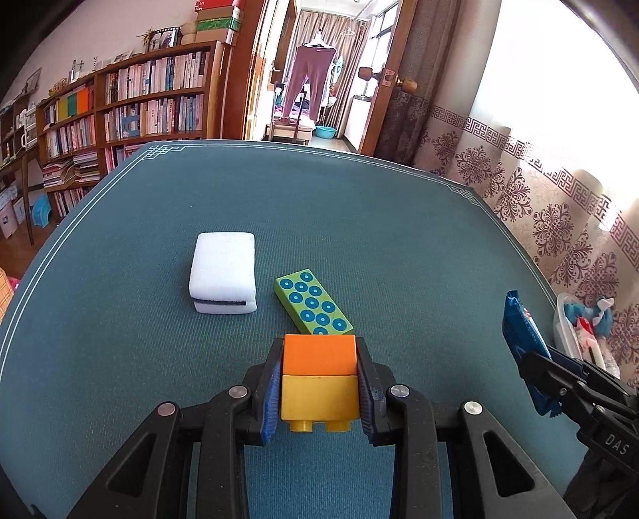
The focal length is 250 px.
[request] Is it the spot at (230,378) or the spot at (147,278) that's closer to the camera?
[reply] The spot at (230,378).
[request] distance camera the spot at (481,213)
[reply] 42.2 cm.
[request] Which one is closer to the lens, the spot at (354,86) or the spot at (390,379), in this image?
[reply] The spot at (390,379).
